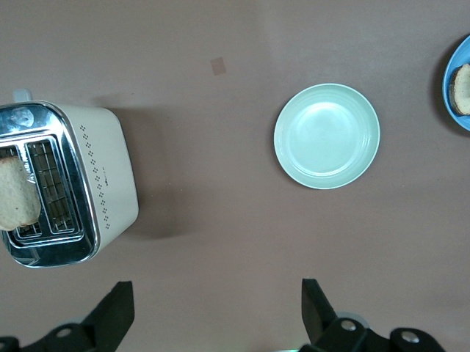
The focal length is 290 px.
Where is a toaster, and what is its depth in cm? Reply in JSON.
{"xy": [62, 184], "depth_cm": 41.5}
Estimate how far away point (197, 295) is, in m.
0.64
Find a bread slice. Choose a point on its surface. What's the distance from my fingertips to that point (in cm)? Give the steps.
Where the fingertips would meet: pixel (219, 286), depth ≈ 16.4 cm
Bread slice: pixel (16, 193), depth ≈ 41.2 cm
Ahead = object depth - fingertip depth = 41.2 - 16.4 = 24.8 cm
Right of the fingertips ≈ -31.3 cm
Down from the fingertips ≈ -4.0 cm
Total distance = sqrt(ahead^2 + right^2 + down^2) = sqrt(24.8^2 + (-31.3)^2 + (-4.0)^2) = 40.1 cm
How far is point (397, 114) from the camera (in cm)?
54.7
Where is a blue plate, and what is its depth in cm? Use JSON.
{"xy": [447, 78], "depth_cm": 52.2}
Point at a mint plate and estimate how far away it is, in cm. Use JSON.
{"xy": [327, 135], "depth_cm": 55.6}
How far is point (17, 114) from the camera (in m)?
0.39
